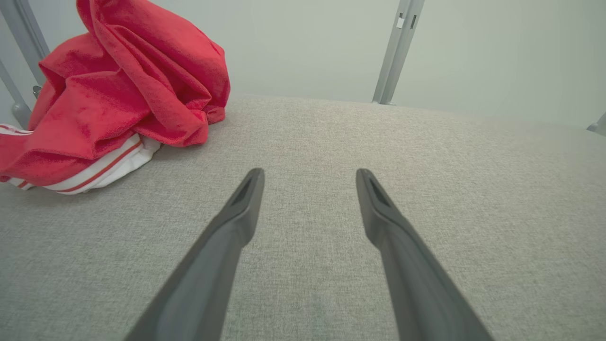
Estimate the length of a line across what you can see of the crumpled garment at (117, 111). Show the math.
Physical span ≈ 18.0 cm
Endpoints: (67, 194), (177, 16)
Span in the image = √((177 - 67)² + (194 - 16)²) = 209 px
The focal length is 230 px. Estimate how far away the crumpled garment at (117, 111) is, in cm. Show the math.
Distance = focal length × physical span / span in the image = 230 × 18.0 / 209 = 19.8 cm
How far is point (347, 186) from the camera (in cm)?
22.5
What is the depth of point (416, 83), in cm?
66.8
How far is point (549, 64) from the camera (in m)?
0.689
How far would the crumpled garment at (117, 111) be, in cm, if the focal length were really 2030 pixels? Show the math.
Distance = focal length × physical span / span in the image = 2030 × 18.0 / 209 = 174.8 cm
